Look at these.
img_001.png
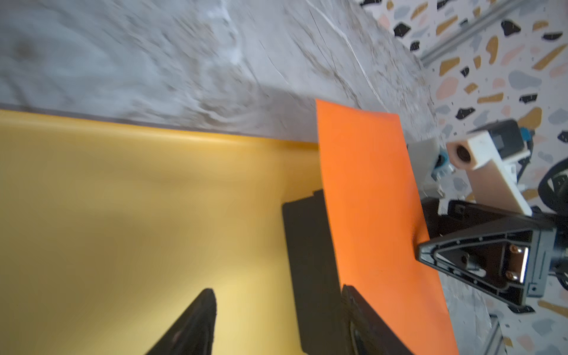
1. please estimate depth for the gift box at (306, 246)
roughly 17 cm
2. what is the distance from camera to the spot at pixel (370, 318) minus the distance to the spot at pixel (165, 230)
roughly -7 cm
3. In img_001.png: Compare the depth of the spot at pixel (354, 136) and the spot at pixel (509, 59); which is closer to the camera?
the spot at pixel (354, 136)
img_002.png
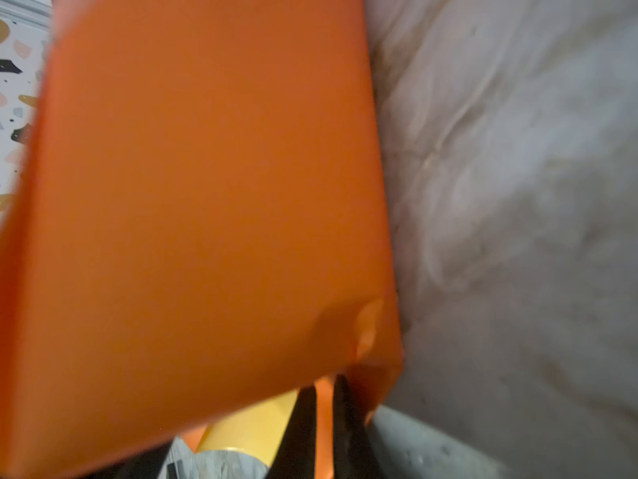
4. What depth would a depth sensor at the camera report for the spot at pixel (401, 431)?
roughly 8 cm
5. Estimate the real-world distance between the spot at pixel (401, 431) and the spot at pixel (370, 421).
roughly 1 cm
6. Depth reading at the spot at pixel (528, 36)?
roughly 5 cm
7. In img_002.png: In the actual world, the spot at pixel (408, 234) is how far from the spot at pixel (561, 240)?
roughly 3 cm
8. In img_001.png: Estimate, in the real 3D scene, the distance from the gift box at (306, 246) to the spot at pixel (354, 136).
roughly 9 cm
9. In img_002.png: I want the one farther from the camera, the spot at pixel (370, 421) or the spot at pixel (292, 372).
the spot at pixel (370, 421)
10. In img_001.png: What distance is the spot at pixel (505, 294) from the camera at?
roughly 16 cm
